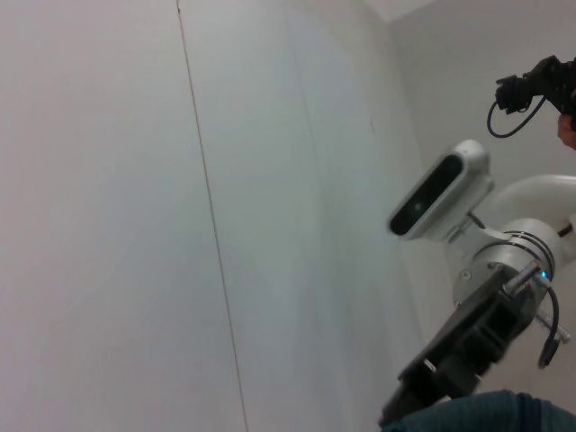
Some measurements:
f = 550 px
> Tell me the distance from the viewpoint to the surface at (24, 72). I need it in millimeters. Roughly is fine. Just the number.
547
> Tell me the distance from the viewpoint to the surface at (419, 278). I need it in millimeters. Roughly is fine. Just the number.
1421
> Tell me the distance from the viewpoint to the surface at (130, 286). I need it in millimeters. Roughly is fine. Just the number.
581
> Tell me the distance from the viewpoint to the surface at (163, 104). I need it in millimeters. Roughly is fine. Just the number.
717
